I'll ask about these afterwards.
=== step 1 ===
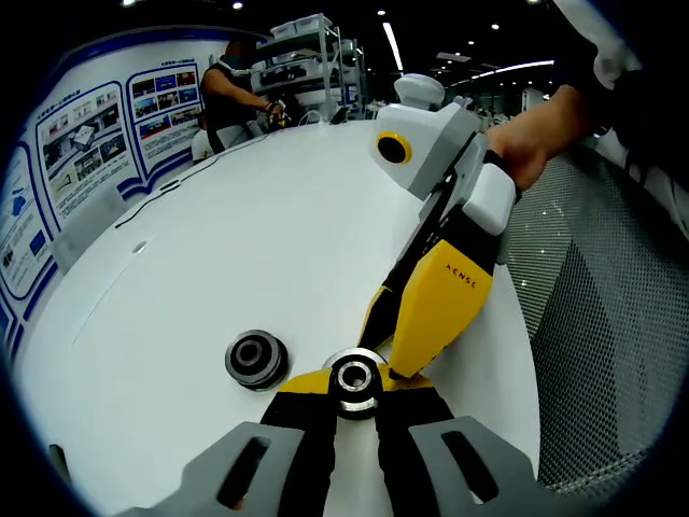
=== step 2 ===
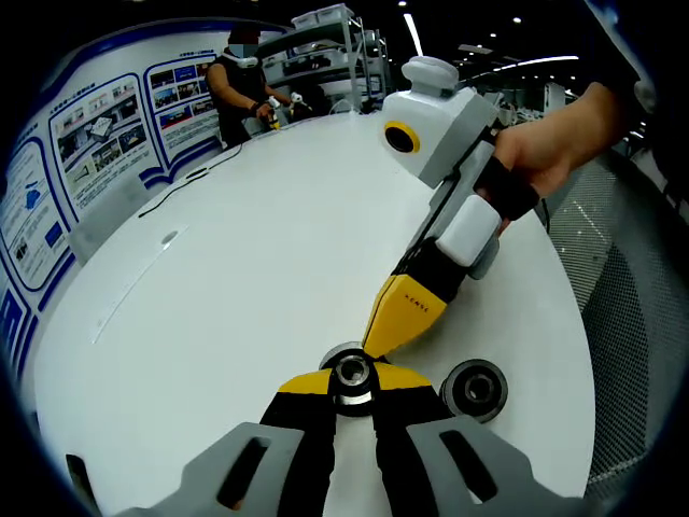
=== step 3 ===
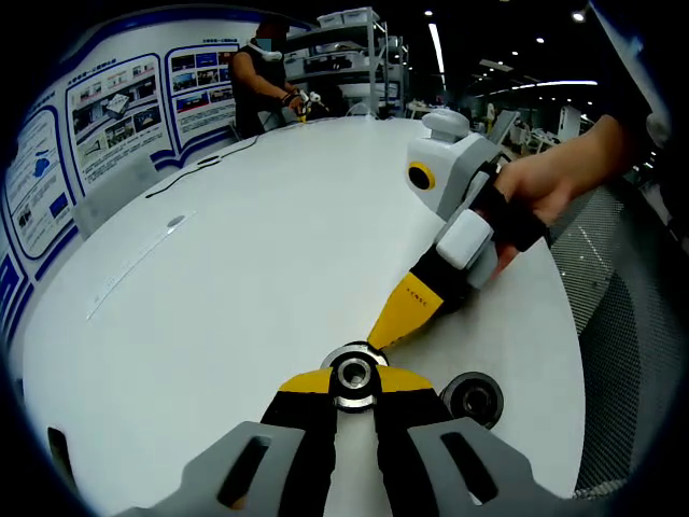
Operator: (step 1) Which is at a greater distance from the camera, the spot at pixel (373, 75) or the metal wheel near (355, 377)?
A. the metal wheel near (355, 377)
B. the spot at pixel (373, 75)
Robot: B
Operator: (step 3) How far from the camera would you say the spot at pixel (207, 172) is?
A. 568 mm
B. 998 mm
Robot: A
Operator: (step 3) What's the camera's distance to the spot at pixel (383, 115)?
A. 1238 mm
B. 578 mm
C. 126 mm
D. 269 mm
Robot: A
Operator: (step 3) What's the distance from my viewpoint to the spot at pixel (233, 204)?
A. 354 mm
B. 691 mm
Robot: A
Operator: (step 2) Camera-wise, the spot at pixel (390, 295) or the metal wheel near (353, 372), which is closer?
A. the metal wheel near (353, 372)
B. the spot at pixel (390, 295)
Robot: B
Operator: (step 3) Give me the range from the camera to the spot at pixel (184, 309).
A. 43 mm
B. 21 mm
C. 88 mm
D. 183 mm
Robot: D
